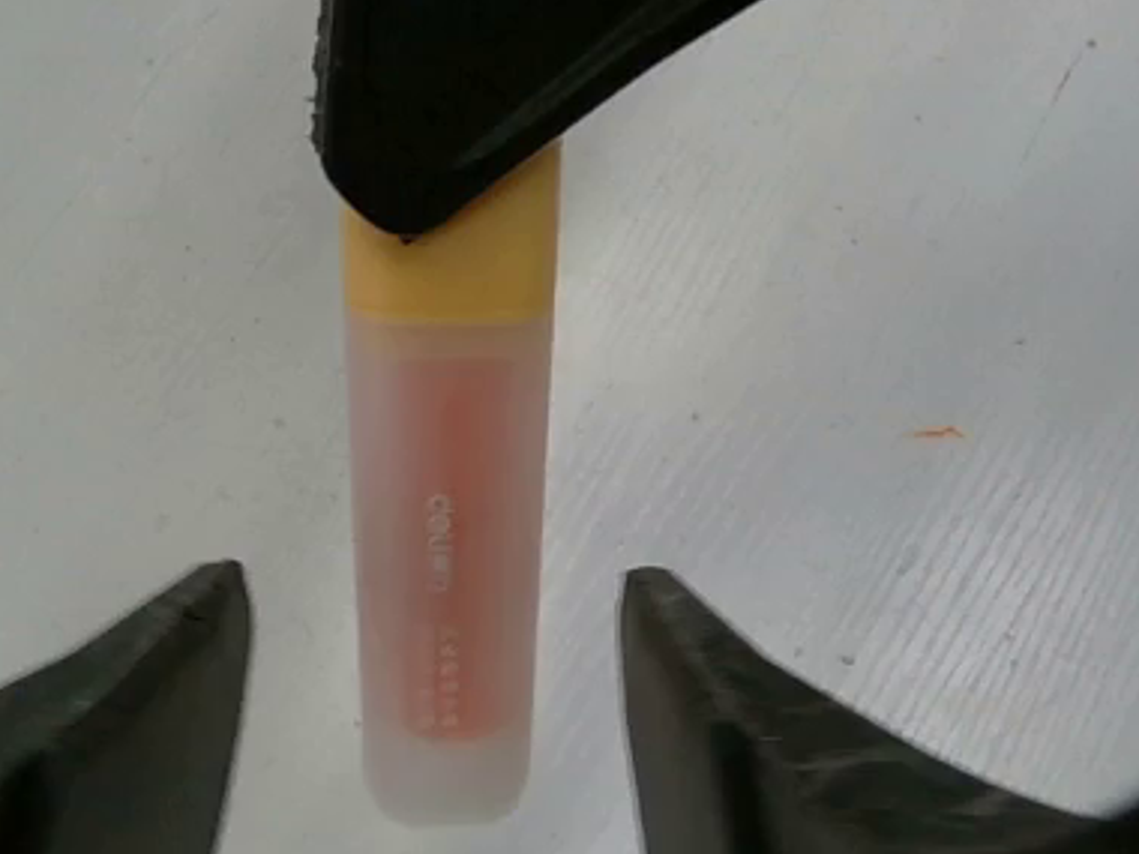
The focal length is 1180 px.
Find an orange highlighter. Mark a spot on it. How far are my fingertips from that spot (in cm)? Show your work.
Where the fingertips would meet: at (429, 593), depth: about 14.9 cm
Orange highlighter: at (451, 307), depth: about 12.5 cm
Forward = object depth - fingertip depth = 12.5 - 14.9 = -2.4 cm
Right of the fingertips: about 0.3 cm
Down from the fingertips: about -3.3 cm
Total distance = sqrt(forward^2 + right^2 + down^2) = sqrt((-2.4)^2 + 0.3^2 + (-3.3)^2) = 4.1 cm
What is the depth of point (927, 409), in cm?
30.2
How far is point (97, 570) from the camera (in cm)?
31.3
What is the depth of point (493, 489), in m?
0.133
